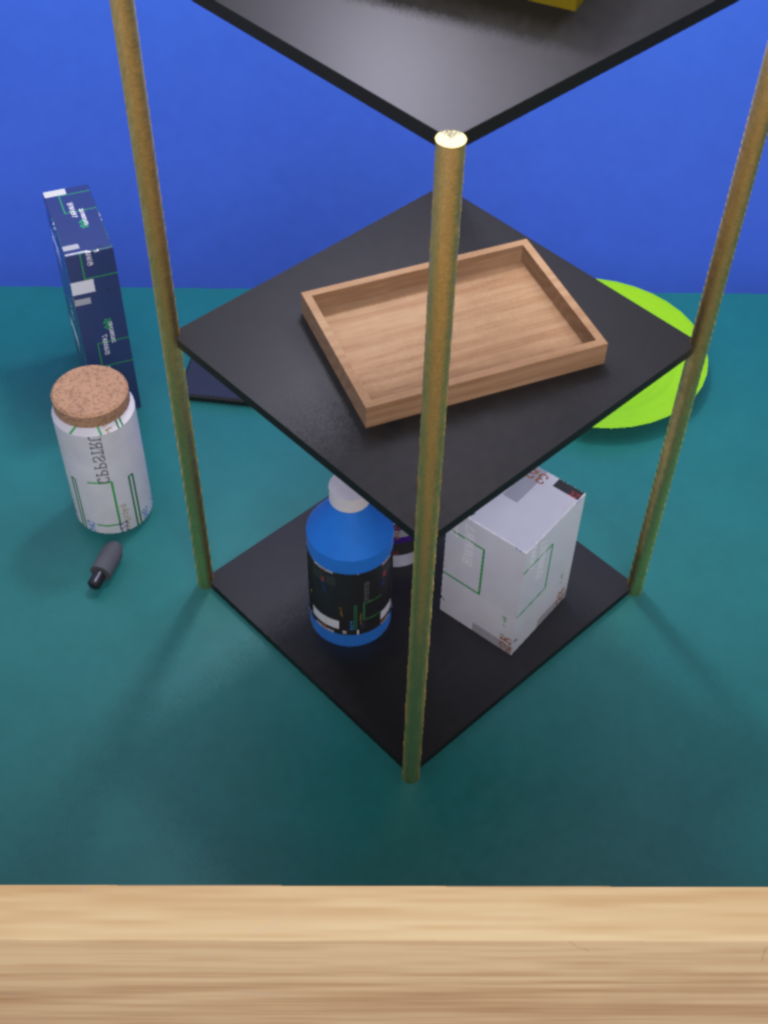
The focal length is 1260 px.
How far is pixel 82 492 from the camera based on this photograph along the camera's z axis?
1035 mm

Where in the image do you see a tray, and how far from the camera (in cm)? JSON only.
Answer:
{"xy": [490, 332], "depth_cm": 84.2}

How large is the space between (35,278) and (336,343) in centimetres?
90.0

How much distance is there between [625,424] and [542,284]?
0.309 m

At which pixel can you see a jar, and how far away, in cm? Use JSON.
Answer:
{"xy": [101, 448], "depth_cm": 99.3}

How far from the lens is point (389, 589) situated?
97.2 cm

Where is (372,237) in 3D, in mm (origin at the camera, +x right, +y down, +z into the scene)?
(-8, -198, 914)

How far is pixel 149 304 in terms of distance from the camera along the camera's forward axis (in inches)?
50.25

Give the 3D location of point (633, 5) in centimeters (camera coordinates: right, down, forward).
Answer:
(12.0, -24.4, 60.8)

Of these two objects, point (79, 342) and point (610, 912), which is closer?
point (610, 912)

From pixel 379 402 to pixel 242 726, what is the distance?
0.307 m

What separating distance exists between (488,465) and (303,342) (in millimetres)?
160

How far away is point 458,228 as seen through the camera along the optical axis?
1.835 feet

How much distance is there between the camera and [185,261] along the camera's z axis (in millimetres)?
1572

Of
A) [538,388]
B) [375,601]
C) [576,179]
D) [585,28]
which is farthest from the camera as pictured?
[576,179]

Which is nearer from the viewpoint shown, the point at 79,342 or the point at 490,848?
the point at 490,848

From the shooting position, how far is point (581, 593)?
103.2 cm

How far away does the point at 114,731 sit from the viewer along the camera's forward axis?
3.110 feet

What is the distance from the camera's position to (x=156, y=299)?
0.813 metres
